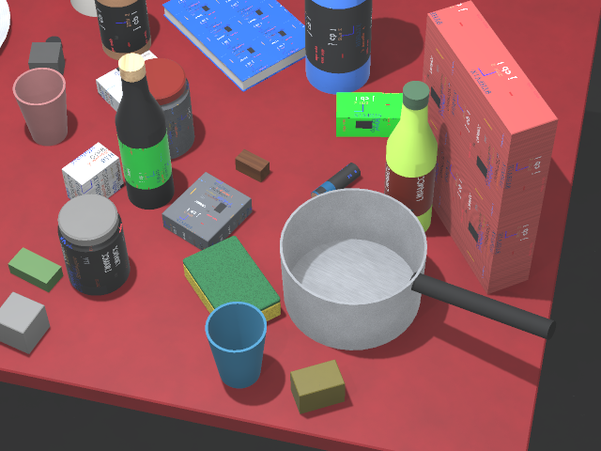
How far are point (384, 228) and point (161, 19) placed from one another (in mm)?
512

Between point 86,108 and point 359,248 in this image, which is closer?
point 359,248

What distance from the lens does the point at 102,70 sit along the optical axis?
75.98 inches

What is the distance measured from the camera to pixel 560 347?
104.47 inches

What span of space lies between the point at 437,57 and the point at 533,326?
1.065ft

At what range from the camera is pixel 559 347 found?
8.706ft

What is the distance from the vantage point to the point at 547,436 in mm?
2534

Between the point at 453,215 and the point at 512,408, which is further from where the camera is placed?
the point at 453,215

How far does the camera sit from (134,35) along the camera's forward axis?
191.0cm

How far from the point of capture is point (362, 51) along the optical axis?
6.068 ft

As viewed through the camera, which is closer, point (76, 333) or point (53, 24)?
point (76, 333)

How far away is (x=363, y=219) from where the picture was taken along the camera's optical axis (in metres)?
1.70

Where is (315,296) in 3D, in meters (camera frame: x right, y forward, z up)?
(0.017, 1.570, -0.079)

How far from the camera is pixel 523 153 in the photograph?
149.5 cm

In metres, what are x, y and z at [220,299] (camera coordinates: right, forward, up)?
(-0.094, 1.646, -0.087)

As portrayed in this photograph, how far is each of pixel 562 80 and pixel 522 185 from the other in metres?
0.41

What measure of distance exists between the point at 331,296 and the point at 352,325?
0.09m

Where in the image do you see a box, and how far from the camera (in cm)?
(93, 173), 173.9 cm
